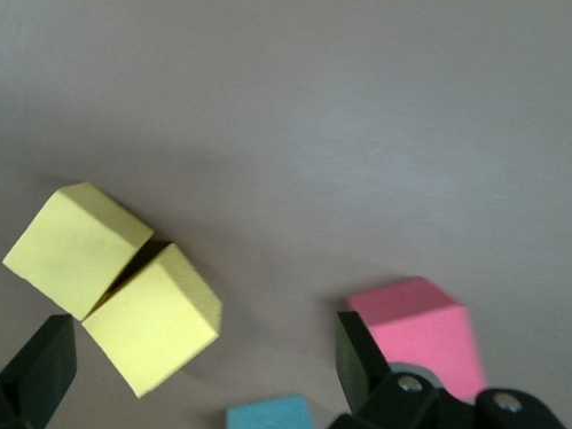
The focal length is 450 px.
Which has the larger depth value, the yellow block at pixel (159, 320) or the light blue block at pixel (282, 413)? the light blue block
